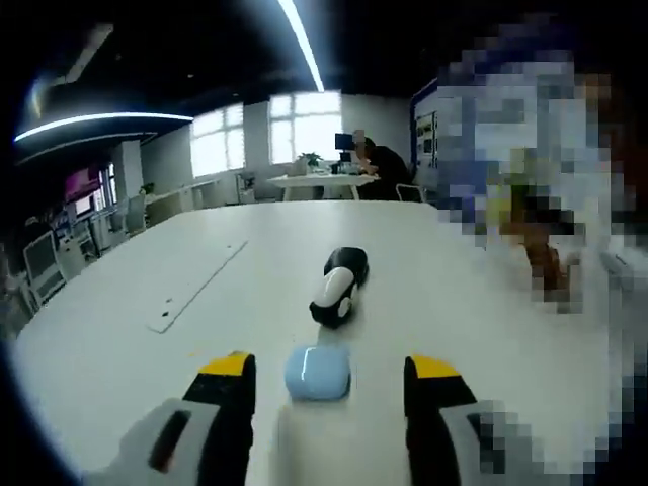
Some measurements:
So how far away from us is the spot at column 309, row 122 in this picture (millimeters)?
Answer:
Approximately 4103 mm
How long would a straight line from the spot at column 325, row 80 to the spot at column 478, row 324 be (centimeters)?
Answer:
Approximately 475.7 cm
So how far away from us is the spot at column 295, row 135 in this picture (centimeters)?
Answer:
Approximately 422.9 cm
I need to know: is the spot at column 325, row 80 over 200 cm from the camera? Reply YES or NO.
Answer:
YES
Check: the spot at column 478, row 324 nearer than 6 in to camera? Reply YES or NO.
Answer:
NO
